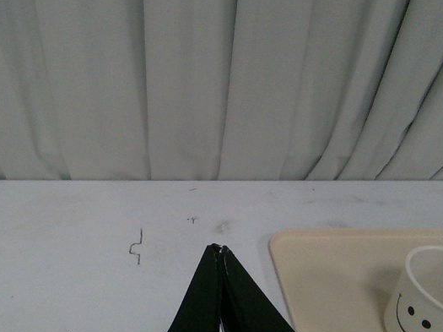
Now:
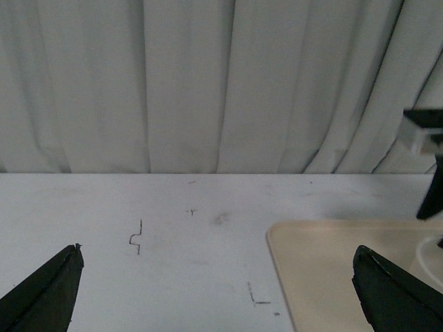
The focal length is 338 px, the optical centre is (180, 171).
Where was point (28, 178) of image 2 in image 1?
[27, 185]
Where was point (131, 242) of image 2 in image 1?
[131, 252]
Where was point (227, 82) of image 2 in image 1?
[228, 88]
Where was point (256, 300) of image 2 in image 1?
hidden
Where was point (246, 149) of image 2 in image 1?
[248, 155]
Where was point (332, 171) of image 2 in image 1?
[335, 178]
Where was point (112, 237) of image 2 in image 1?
[112, 246]
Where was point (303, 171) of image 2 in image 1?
[305, 178]
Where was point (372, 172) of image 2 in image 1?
[375, 179]
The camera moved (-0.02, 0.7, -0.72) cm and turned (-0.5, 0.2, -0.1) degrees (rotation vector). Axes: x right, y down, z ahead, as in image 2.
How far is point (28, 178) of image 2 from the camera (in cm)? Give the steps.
Match in image 1: (27, 185)
Lens distortion: small
Corrected for the turn = (27, 185) rotated by (0.5, -0.2, 0.1) degrees = (26, 182)
Shift in y = 182 - 178 = 4 px, too small to triangulate
Depth by eye ≈ 60.5 cm
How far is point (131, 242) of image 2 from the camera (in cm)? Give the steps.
Match in image 1: (131, 252)
Lens distortion: small
Corrected for the turn = (131, 252) rotated by (0.5, -0.2, 0.1) degrees = (130, 249)
Shift in y = 249 - 242 = 7 px, too small to triangulate
Depth by eye ≈ 46.4 cm
